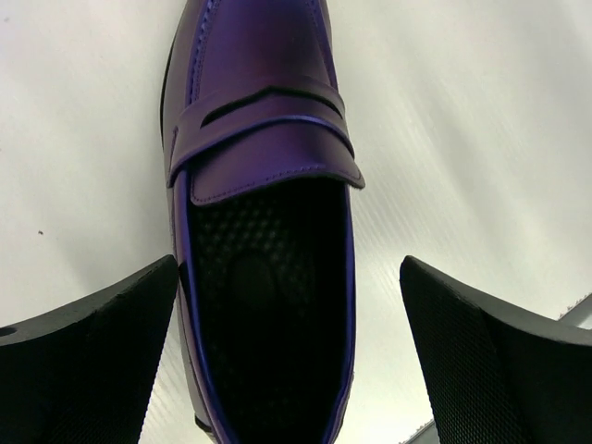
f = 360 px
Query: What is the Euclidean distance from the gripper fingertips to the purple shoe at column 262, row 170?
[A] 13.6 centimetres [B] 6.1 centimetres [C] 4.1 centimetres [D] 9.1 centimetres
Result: C
